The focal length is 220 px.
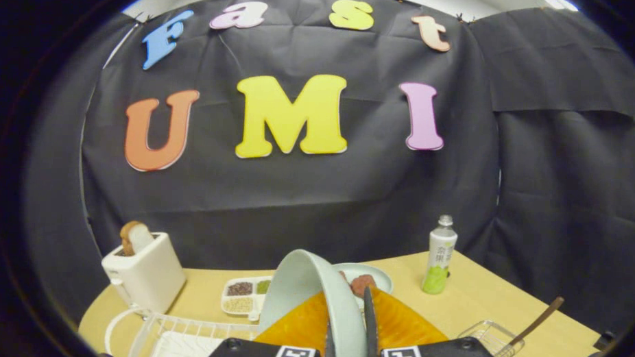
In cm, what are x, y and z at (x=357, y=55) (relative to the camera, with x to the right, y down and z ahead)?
(12.2, -53.1, 68.7)

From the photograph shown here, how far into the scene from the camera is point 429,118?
723mm

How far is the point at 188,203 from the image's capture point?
2.072 ft

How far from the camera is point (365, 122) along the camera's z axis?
2.296ft

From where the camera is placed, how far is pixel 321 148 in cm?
68.6

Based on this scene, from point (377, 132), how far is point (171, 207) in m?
0.755

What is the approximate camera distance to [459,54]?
0.727 m

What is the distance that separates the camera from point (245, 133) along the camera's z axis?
2.142ft

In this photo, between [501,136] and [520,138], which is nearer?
[520,138]

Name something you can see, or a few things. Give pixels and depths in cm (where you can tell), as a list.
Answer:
- pale plate (350,351): 6.8 cm
- tabletop (498,305): 28.0 cm
- small wire basket (492,337)
- white dish rack (149,338)

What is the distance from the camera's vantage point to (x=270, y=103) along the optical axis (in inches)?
25.88

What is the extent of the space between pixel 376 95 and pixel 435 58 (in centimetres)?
39.8

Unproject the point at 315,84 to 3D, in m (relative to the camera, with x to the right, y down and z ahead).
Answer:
(-0.018, -0.358, 0.673)

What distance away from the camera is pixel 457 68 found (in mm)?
727

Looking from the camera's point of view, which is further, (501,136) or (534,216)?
(501,136)

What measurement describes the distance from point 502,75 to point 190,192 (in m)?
1.388

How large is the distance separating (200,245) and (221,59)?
73.3cm

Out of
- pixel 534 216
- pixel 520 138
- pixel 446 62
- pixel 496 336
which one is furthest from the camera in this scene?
pixel 446 62
